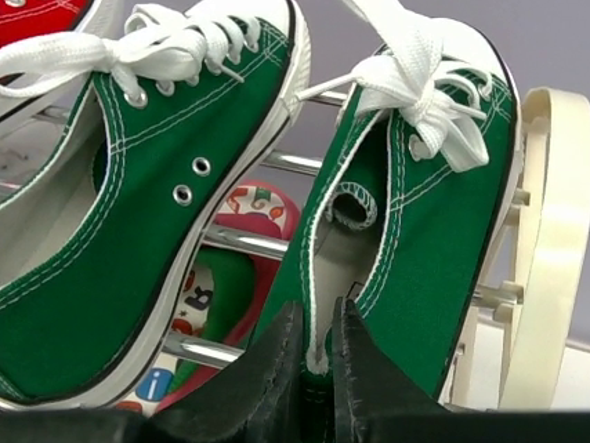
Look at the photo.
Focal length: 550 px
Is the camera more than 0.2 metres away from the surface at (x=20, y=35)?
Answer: Yes.
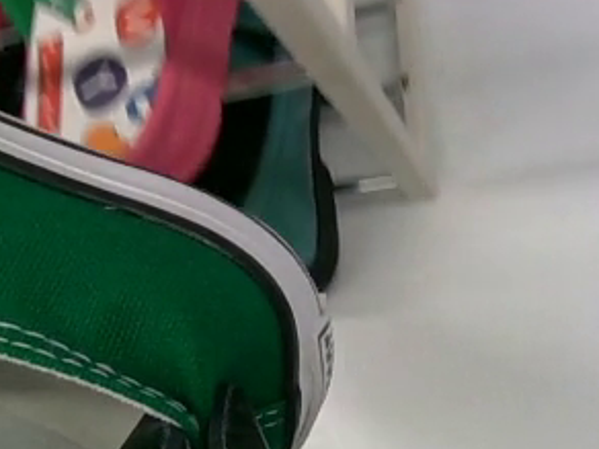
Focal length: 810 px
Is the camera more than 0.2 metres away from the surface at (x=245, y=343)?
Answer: No.
